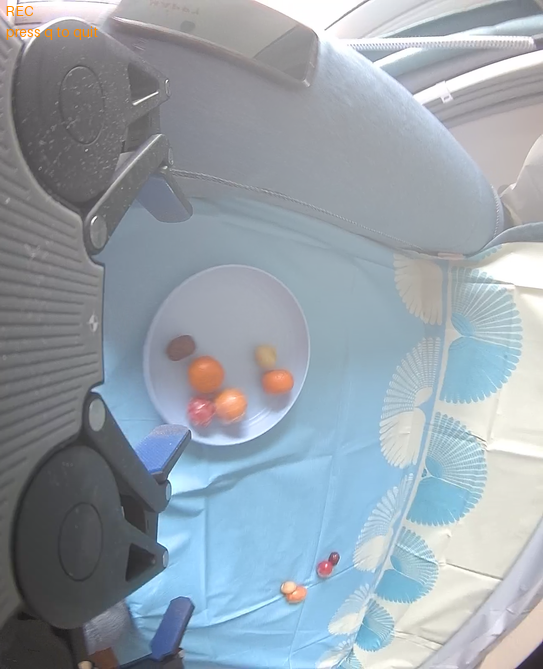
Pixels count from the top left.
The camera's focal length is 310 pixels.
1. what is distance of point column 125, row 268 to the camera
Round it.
0.27 m.
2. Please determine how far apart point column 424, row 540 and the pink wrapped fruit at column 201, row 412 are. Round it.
0.62 m.
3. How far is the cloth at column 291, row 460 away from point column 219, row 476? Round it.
0.11 m.
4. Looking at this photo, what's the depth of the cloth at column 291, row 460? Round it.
0.41 m.
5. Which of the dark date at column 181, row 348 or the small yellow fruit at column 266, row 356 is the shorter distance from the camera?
The dark date.
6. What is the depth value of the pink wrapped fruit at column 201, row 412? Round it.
0.30 m.
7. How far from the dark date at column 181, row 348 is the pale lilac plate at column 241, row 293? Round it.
0.09 m.
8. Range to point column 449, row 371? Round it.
0.52 m.
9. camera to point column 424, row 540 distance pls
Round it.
0.51 m.
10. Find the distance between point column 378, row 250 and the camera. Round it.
0.47 m.
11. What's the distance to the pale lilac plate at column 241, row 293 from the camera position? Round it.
0.33 m.
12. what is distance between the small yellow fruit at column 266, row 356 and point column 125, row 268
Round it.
0.18 m.
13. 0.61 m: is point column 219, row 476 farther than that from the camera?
No.
